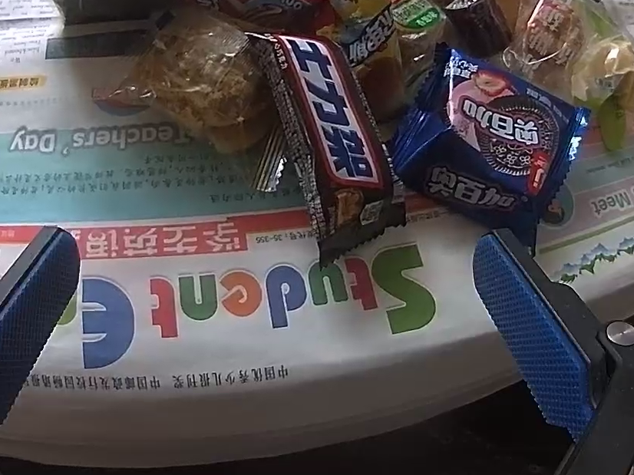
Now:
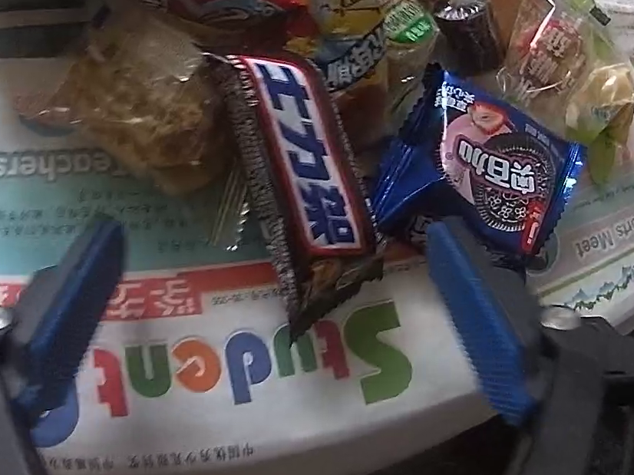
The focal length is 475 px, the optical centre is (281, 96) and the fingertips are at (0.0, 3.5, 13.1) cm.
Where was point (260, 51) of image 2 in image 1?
[292, 33]
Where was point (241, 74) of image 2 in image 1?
[275, 46]
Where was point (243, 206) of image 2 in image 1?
[281, 155]
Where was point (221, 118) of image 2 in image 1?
[262, 87]
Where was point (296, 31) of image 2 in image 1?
[322, 21]
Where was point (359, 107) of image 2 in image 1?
[377, 78]
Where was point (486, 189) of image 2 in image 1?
[491, 140]
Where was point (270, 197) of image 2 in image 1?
[300, 139]
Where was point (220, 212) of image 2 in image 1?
[263, 161]
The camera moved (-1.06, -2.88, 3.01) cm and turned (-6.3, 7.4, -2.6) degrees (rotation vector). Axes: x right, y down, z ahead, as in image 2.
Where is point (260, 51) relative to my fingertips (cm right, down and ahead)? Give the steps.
In image 1: (292, 33)
Lens distortion: small
Without the rotation = (292, 33) rotated by (6.3, -7.4, 2.6) degrees = (234, -23)
Parallax in y = -23 − 51 = -74 px
Pixels from centre = -23 − 96 = -119 px
Depth = (focal length × move down − pixels from centre × move ahead) ÷ parallax = (475 × (-2.88) − (-119) × 3.01) ÷ (-74) = (-1368 − (-358.19)) ÷ (-74) = -1009.81 ÷ (-74) = 13.6 cm
Right of the camera = (x − centre x) × depth ÷ focal length = (260 − 281) × 13.6 ÷ 475 = -0.6 cm
Down from the camera = (y − centre y) × depth ÷ focal length = (51 − 96) × 13.6 ÷ 475 = -1.3 cm
From the fingertips = (right, down, depth) − fingertips = (-0.6, -1.3, 13.6) − (0.0, 3.5, 13.1) = (-0.6, -4.8, 0.5) cm
Between the fingers? no
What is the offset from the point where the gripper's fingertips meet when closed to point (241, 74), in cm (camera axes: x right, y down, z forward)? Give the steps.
In image 1: (275, 46)
Lens distortion: small
Without the rotation = (275, 46) rotated by (6.3, -7.4, 2.6) degrees = (216, -10)
Parallax in y = -10 − 74 = -84 px
Pixels from centre = -10 − 96 = -106 px
Depth = (focal length × move down − pixels from centre × move ahead) ÷ parallax = (475 × (-2.88) − (-106) × 3.01) ÷ (-84) = (-1368 − (-319.06)) ÷ (-84) = -1048.94 ÷ (-84) = 12.5 cm
Right of the camera = (x − centre x) × depth ÷ focal length = (241 − 281) × 12.5 ÷ 475 = -1.1 cm
Down from the camera = (y − centre y) × depth ÷ focal length = (74 − 96) × 12.5 ÷ 475 = -0.6 cm
From the fingertips = (right, down, depth) − fingertips = (-1.1, -0.6, 12.5) − (0.0, 3.5, 13.1) = (-1.1, -4.1, -0.6) cm
Between the fingers? no
